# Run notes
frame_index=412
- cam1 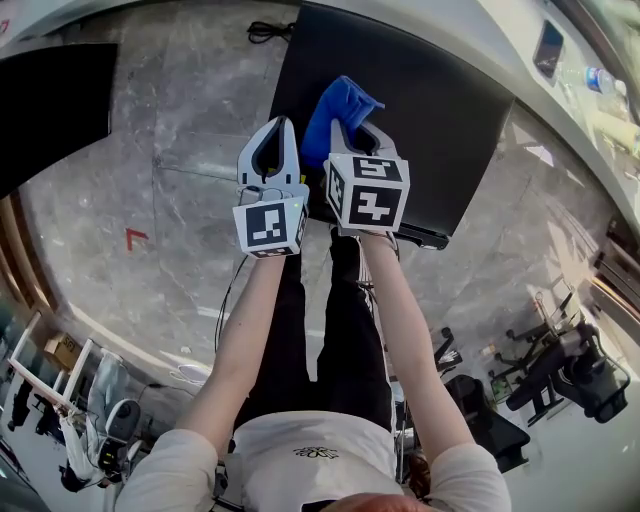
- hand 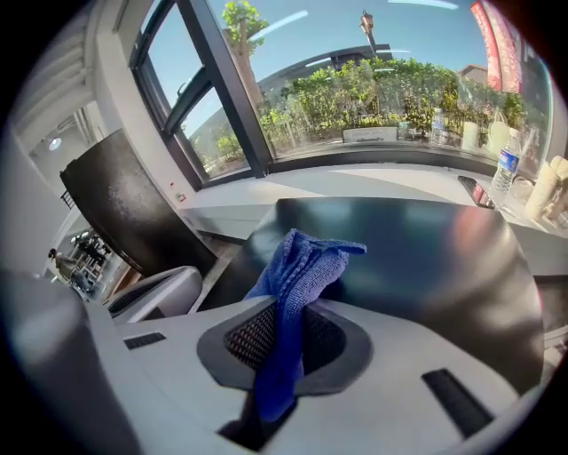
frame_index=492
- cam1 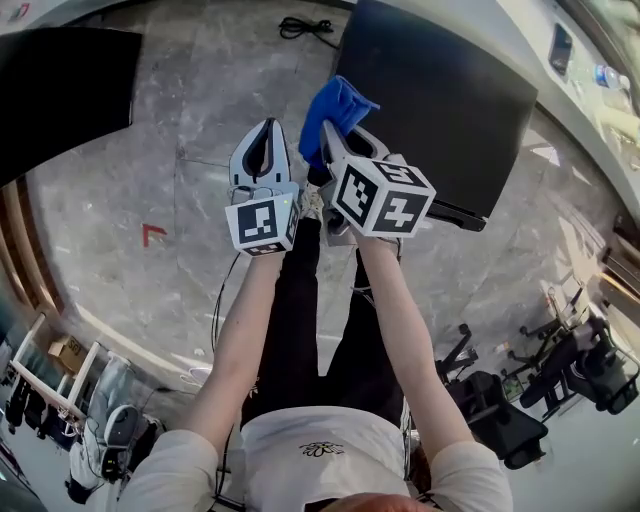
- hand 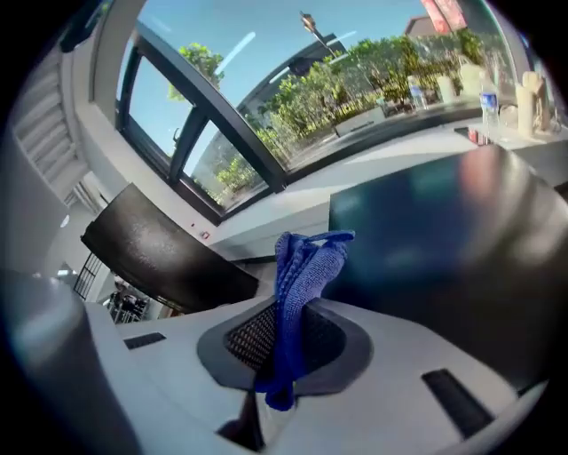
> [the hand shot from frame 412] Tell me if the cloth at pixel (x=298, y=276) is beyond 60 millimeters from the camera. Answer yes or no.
yes
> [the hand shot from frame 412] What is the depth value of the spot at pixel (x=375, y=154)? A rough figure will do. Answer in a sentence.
The distance between the camera and the spot at pixel (x=375, y=154) comes out to 450 millimeters.
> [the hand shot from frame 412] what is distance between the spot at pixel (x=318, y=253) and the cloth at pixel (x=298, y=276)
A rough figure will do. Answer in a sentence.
The spot at pixel (x=318, y=253) and the cloth at pixel (x=298, y=276) are 23 millimeters apart.
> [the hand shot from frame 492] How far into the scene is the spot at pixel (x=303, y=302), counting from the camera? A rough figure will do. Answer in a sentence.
Relative to the camera, the spot at pixel (x=303, y=302) sits at a depth of 89 millimeters.
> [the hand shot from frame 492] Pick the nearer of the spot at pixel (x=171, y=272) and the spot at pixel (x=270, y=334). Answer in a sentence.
Between the spot at pixel (x=171, y=272) and the spot at pixel (x=270, y=334), the one more in the foreground is the spot at pixel (x=270, y=334).
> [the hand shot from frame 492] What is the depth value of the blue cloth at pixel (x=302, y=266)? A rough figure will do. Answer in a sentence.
The camera sees the blue cloth at pixel (x=302, y=266) at a depth of 100 millimeters.
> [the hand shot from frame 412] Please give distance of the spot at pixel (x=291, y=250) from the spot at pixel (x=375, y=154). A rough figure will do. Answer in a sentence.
Going straight from the spot at pixel (x=291, y=250) to the spot at pixel (x=375, y=154) covers 587 millimeters.
